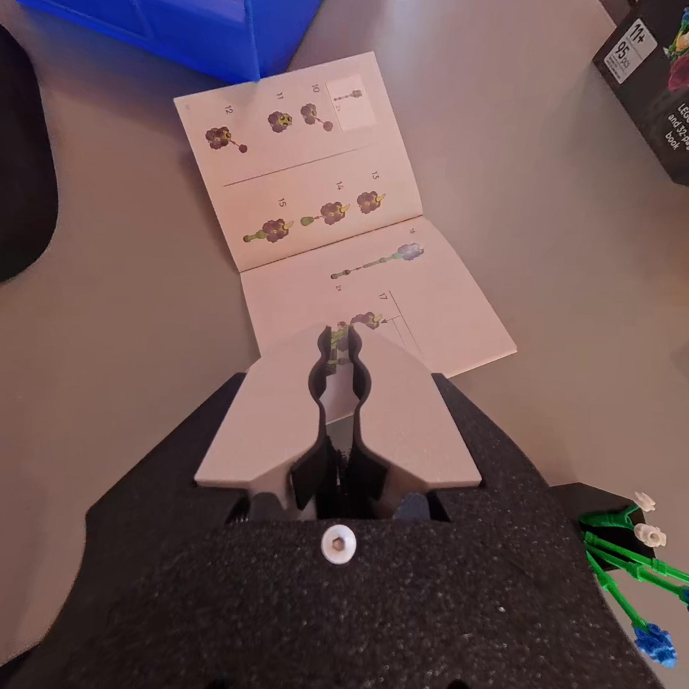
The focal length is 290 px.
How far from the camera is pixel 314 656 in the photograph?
0.039 meters

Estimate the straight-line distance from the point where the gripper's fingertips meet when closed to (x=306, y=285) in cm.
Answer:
4.0

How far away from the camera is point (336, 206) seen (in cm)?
17.6

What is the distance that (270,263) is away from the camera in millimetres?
173

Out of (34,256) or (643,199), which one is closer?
(34,256)

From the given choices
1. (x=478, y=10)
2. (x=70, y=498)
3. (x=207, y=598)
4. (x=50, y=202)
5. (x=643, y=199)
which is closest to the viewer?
(x=207, y=598)

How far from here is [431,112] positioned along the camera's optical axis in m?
0.199

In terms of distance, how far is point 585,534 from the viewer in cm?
13.6

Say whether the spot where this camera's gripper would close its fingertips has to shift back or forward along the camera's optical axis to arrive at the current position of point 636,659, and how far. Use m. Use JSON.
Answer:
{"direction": "back", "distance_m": 0.103}

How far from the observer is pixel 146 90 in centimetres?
19.0

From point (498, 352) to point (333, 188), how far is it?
0.133 metres

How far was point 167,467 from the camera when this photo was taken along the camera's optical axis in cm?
6.6

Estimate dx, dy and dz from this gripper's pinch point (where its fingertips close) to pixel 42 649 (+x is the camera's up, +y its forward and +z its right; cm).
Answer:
(-5.2, -10.3, -4.2)

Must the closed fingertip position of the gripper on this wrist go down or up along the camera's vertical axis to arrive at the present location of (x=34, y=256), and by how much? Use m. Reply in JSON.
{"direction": "up", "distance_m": 0.042}

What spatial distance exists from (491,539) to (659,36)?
311 mm

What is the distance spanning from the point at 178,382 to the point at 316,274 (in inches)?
3.85

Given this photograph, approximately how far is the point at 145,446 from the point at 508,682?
0.561ft

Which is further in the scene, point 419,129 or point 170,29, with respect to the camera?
point 419,129

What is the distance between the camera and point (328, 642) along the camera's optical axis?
0.040 meters

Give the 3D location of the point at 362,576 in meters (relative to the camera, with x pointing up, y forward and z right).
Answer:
(-0.037, 0.046, 0.003)

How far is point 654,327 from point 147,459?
26.6cm

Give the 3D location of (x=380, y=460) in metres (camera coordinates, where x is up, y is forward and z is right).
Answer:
(-0.027, 0.068, 0.008)

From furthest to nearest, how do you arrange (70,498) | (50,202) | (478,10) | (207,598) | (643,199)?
(478,10) > (643,199) > (50,202) > (70,498) > (207,598)

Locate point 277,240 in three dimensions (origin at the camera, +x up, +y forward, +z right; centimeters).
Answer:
(6.2, 17.2, -4.0)

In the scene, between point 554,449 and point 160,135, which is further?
point 160,135

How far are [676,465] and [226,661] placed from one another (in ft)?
0.793

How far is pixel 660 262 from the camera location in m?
0.188
